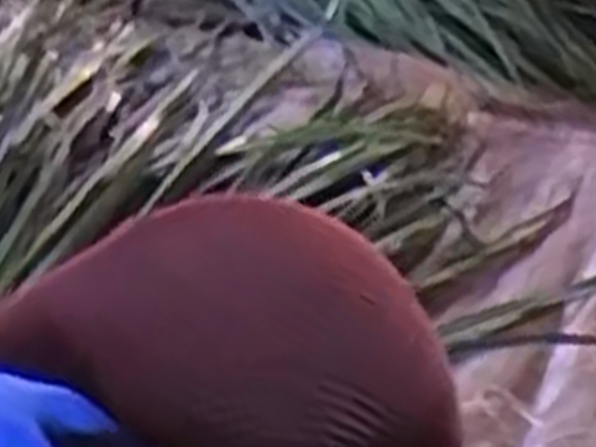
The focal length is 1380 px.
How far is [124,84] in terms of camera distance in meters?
1.209

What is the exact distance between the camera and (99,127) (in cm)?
113.0

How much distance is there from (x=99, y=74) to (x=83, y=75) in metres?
0.013

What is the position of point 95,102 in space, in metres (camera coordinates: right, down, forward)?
(-0.166, -0.100, 1.146)

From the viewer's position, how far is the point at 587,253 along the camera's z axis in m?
1.034

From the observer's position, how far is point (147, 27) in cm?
132.2

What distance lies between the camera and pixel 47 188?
3.375 ft

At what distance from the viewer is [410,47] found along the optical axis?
123.0cm

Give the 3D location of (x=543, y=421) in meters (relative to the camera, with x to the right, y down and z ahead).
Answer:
(0.162, 0.130, 0.914)

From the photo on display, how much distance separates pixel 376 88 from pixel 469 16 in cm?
10.5

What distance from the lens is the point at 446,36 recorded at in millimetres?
1211

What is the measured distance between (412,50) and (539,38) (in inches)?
4.52

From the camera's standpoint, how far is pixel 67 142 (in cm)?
104.3

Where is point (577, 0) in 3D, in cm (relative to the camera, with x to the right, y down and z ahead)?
(26.0, -20.7, 126.5)

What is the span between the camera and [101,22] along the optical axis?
1.243m
